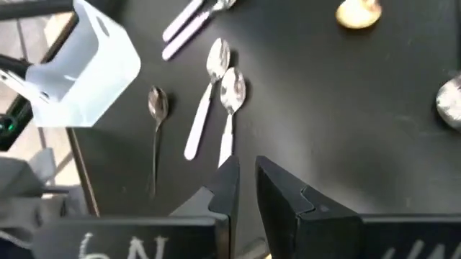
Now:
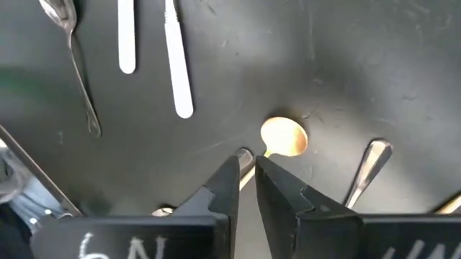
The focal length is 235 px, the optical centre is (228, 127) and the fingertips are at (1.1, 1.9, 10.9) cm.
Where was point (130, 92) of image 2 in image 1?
[185, 171]
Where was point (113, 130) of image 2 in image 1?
[164, 194]
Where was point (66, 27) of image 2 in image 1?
[157, 120]
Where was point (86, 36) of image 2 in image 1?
[169, 126]
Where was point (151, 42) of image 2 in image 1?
[211, 143]
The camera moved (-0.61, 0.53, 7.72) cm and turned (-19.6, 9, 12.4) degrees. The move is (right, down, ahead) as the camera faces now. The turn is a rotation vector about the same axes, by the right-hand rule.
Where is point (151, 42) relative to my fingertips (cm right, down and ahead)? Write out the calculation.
In image 1: (211, 143)
Lens distortion: small
Corrected for the turn = (211, 143) rotated by (19.6, -9, -12.4) degrees = (167, 69)
Parallax in y = 69 - 42 = 27 px
Pixels from centre = 69 - 127 = -58 px
Depth = (focal length × move down - pixels from centre × move ahead) / parallax = (235 × 0.53 - (-58) × 7.72) / 27 = (124.55 - (-447.76)) / 27 = 572.31 / 27 = 21.2 cm
Right of the camera = (x - centre x) × depth / focal length = (151 - 228) × 21.2 / 235 = -6.9 cm
Down from the camera = (y - centre y) × depth / focal length = (42 - 127) × 21.2 / 235 = -7.7 cm
From the fingertips = (right, down, depth) - fingertips = (-6.9, -7.7, 21.2) - (1.1, 1.9, 10.9) = (-8.0, -9.6, 10.3) cm
Would closing now pinch that exact spot? no
